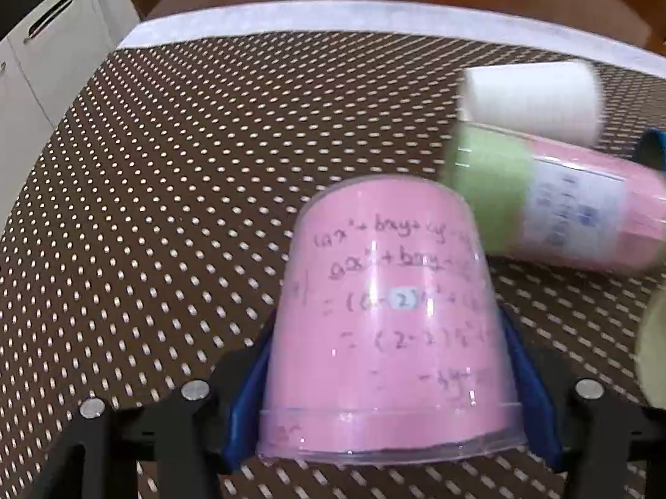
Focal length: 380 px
Could you estimate how far the pink cup at pixel (388, 365) is from the camera?
Answer:
70 millimeters.
Could you estimate how far the white paper cup at pixel (548, 101) is from the camera?
Answer:
216 millimeters.
Would the pink cup at pixel (388, 365) go between two walls 20 millimeters apart?
Answer:
No.
